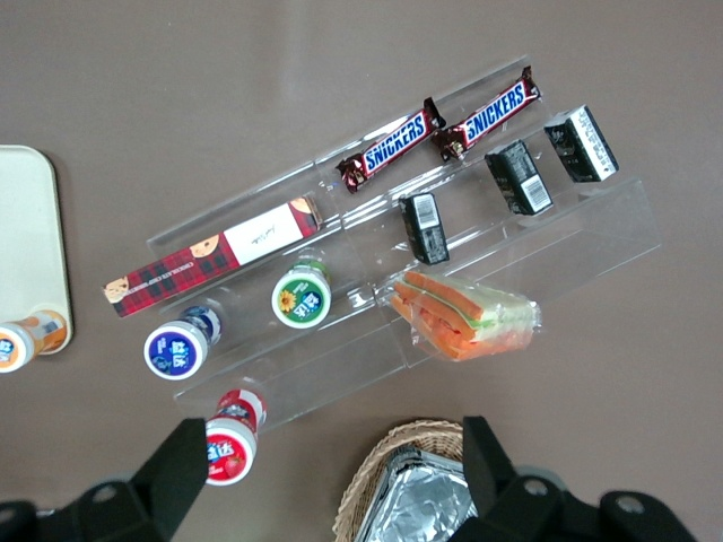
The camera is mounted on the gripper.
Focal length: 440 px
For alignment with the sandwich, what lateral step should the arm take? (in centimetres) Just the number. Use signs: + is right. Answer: 8.5
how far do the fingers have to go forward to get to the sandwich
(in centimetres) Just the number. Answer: 18.3
